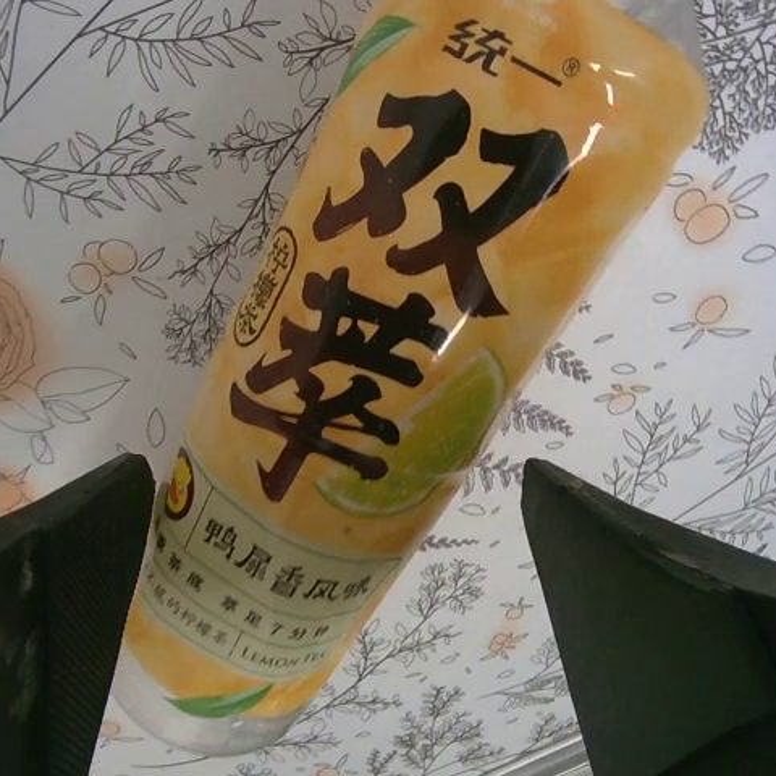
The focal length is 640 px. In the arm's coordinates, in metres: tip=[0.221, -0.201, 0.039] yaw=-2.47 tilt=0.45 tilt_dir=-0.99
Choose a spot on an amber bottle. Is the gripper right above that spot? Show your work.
Amber bottle: pixel (400, 374)
Spot straight below the gripper: (333, 469)
Error right in the image: about 0.010 m
Error up in the image: about 0.037 m
Image right, in the arm's axes = (cos(yaw), sin(yaw)) = (cos(-2.47), sin(-2.47)) = (-0.783, -0.622)
Image up, in the arm's axes = (-sin(yaw), cos(yaw)) = (0.622, -0.783)
Move = error right * image right + error up * image up = 0.010 * (-0.783, -0.622) + 0.037 * (0.622, -0.783) = (0.015, -0.035) m
Goal = tip + move = (0.221, -0.201) + (0.015, -0.035) = (0.236, -0.236) m
Distance to move = sqrt(0.015^2 + (-0.035)^2) = 0.038 m
Lined up (within 0.02 m)? 0.038 >= 0.02, so no
